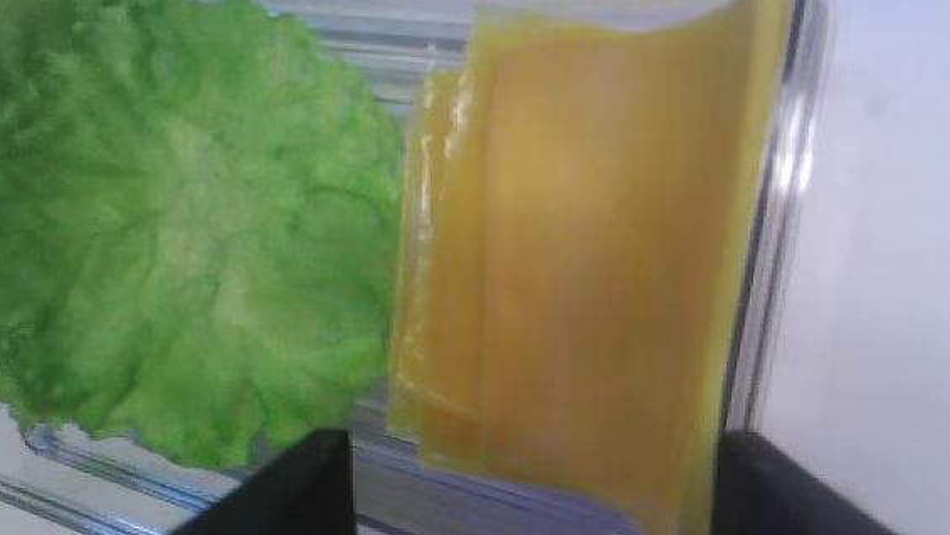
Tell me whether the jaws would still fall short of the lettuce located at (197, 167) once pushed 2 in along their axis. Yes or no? yes
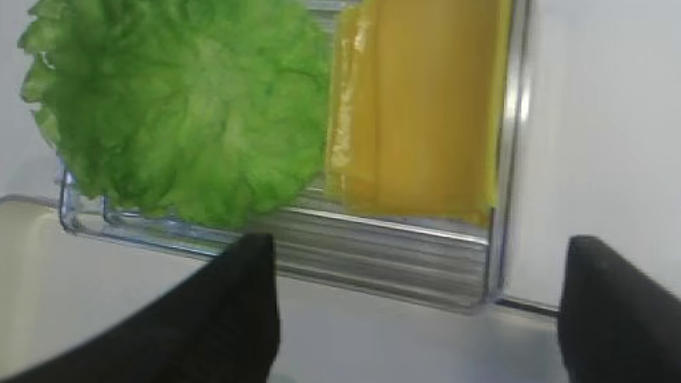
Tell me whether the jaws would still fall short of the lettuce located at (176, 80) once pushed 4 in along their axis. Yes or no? yes
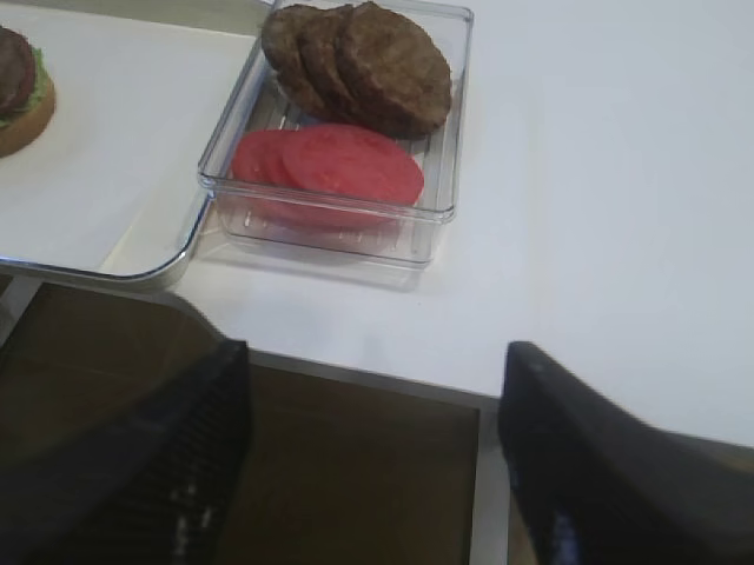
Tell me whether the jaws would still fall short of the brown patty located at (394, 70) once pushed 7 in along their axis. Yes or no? yes
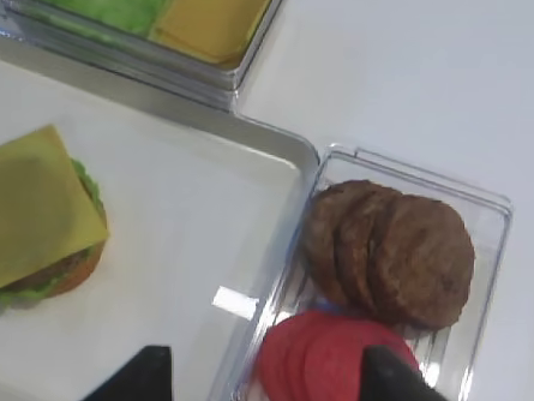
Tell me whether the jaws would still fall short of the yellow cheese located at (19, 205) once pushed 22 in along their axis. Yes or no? no
